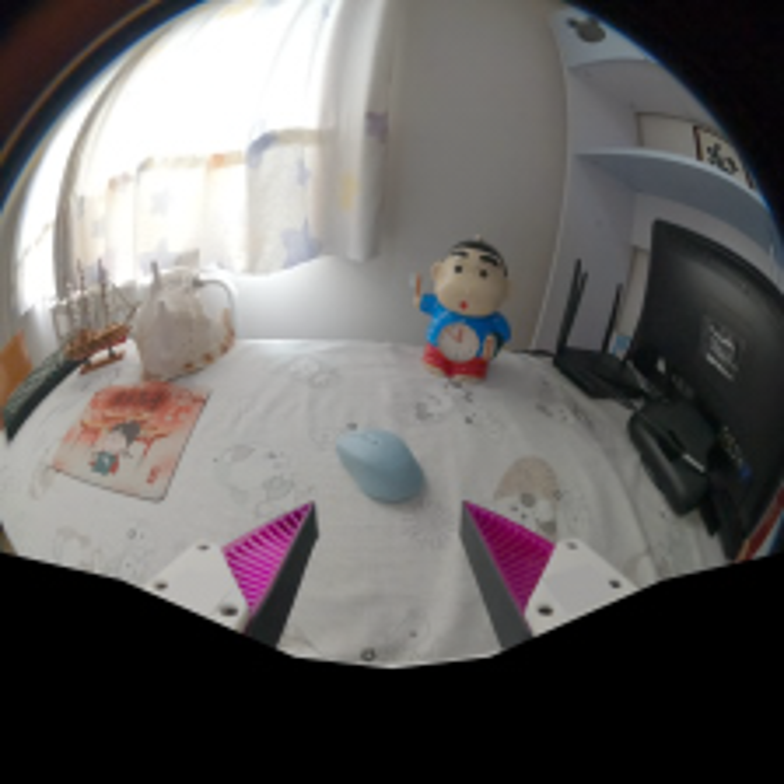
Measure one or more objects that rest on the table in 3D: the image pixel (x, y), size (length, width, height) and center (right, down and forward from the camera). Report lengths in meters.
1. light blue computer mouse: [383, 463], [0.086, 0.051, 0.038], [-0.012, 0.074, 0.297] m

